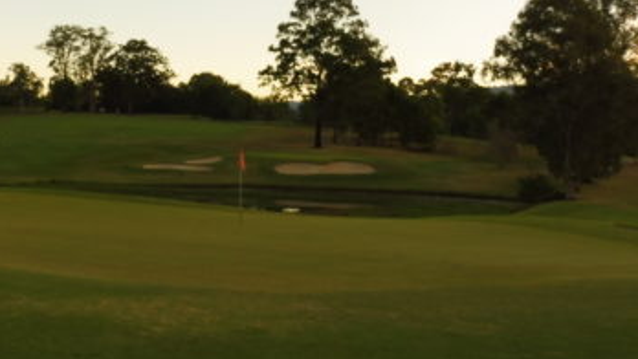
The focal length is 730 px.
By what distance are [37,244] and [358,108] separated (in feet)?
192

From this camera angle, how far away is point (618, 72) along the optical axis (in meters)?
48.3

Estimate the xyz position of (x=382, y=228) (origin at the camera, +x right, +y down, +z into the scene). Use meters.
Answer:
(2.15, 1.69, 26.26)

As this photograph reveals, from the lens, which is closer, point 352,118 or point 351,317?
point 351,317

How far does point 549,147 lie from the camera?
5208 centimetres

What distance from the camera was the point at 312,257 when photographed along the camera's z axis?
18.4m

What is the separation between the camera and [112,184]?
4996 cm

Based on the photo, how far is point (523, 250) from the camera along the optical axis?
874 inches

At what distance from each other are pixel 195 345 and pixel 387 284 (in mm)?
7028

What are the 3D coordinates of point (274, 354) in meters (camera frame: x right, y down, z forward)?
(-0.53, 2.00, 8.49)

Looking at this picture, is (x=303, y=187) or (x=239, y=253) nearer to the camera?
(x=239, y=253)

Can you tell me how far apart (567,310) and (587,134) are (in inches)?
1598

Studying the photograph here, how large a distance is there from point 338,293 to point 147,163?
48.0 meters

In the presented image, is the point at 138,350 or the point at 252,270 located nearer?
the point at 138,350

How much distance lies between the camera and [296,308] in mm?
11279

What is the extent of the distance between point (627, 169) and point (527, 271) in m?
54.3

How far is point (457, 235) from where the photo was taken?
25130mm

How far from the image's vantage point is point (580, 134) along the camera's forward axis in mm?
50310

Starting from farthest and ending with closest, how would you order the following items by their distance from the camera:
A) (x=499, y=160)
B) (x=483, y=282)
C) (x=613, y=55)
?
(x=499, y=160)
(x=613, y=55)
(x=483, y=282)

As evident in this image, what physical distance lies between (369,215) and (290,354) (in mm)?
31267

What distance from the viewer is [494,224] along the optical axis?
3013 cm

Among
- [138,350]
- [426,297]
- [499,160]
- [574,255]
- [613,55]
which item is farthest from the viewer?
[499,160]

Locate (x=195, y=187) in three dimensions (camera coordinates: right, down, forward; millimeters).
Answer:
(-8573, 595, 49898)
